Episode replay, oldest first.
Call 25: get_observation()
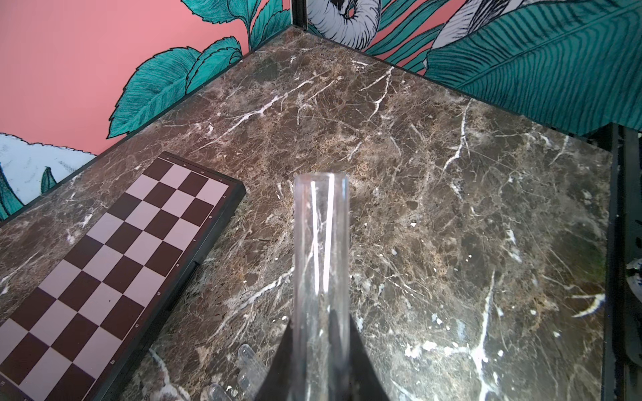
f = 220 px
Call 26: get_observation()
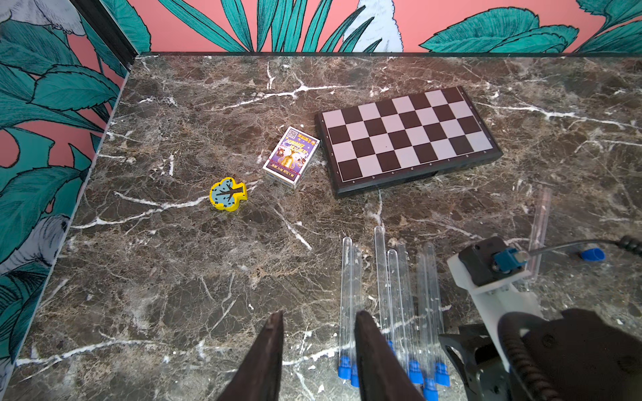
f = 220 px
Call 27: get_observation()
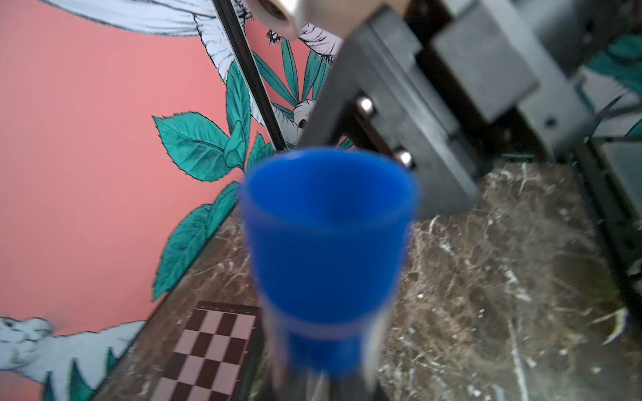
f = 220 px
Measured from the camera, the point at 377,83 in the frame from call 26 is 17.9 inches away.
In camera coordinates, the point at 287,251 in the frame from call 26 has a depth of 13.0 inches.
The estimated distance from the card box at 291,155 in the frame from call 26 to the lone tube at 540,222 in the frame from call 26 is 16.0 inches.
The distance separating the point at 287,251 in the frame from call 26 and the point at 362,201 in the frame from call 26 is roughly 5.5 inches.
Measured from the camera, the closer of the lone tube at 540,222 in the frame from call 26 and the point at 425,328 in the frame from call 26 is the point at 425,328 in the frame from call 26.
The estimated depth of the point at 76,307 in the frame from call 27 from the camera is 15.2 inches.
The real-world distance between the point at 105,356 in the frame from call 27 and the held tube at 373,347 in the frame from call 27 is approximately 23.7 inches.
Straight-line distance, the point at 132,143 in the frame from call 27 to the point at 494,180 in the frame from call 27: 28.9 inches.
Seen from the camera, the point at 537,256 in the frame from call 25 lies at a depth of 12.0 inches.
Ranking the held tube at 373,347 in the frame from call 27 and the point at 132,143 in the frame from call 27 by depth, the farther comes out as the point at 132,143 in the frame from call 27.
